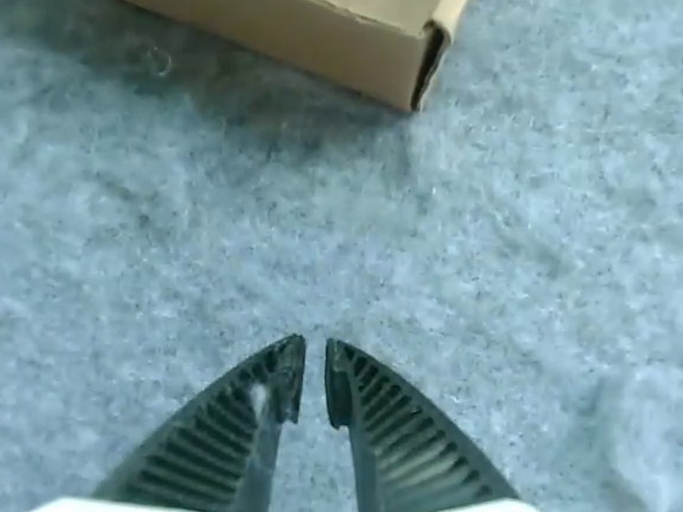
**Given 300 mm, is point 332,277 nearer the camera than that?**
Yep.

**Quick one: depth of point 577,25 (mm)?**
162

**From the camera, how far is point 559,363 (mm)?**
140

**Work out how far point 658,298 is from the camera's viewpoint. Report lengths in mm.**
143

**I'm wondering how far point 658,298 is from point 332,277. Report lengths in mm.**
90

